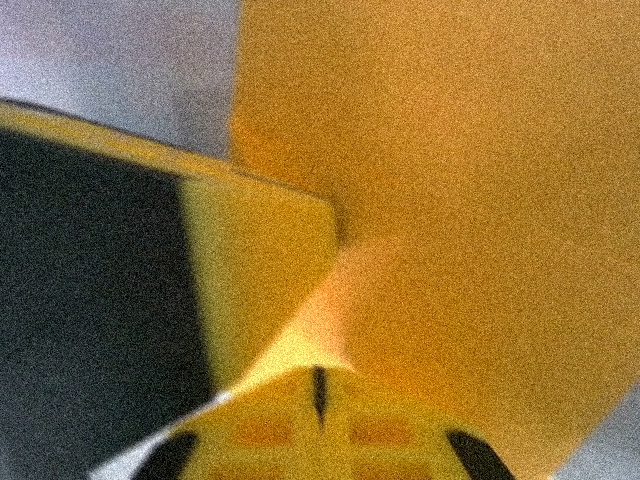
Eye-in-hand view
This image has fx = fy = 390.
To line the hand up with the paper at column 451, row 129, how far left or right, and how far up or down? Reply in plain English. Pointing the fingers straight at the paper at column 451, row 129 calls for a shift of 2.2 centimetres right and 6.0 centimetres up.
